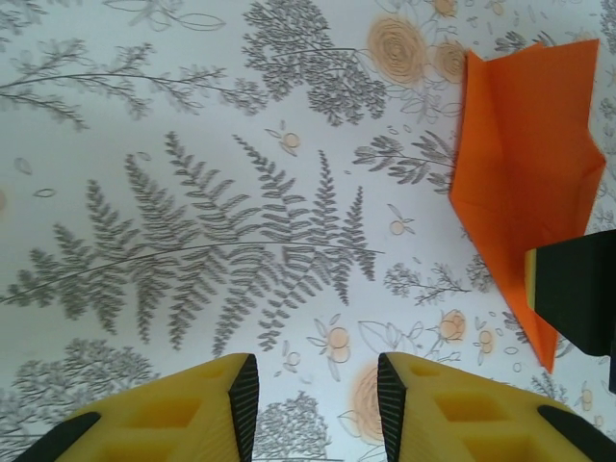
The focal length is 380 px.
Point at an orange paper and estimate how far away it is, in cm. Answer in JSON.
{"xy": [529, 167], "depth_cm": 22.8}
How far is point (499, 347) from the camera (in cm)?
22.5
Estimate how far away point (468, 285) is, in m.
0.221
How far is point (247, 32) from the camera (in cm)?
18.3
